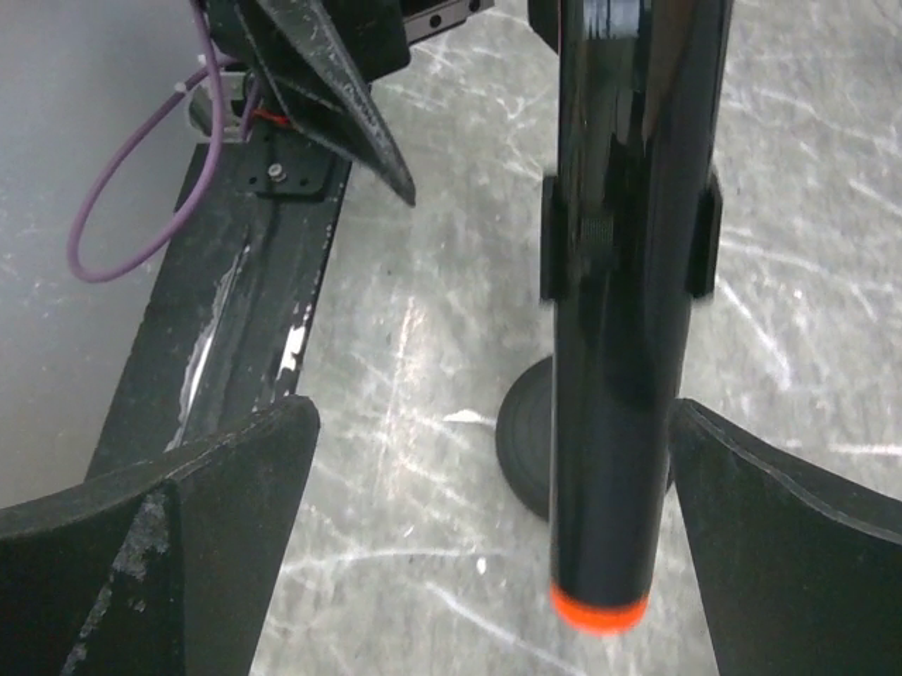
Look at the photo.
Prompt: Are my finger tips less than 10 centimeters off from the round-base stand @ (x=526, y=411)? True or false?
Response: false

